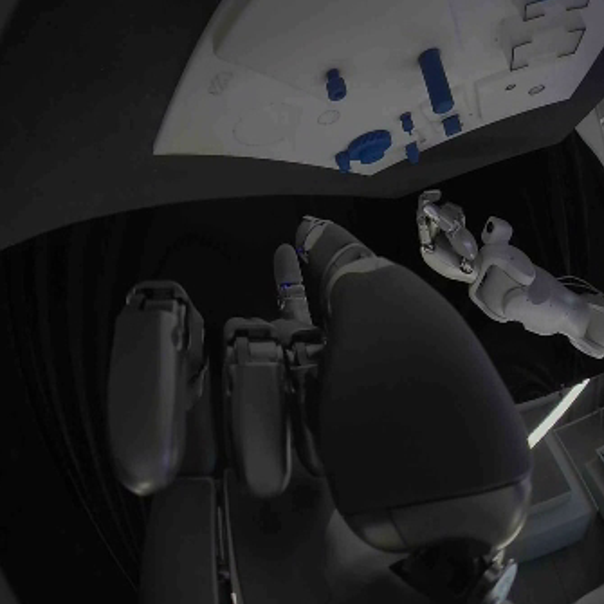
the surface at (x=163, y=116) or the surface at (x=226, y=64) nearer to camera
The nearer one is the surface at (x=226, y=64).

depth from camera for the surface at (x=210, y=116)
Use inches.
It's 6.4 inches away.

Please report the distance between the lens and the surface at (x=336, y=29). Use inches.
Its depth is about 3.9 inches.

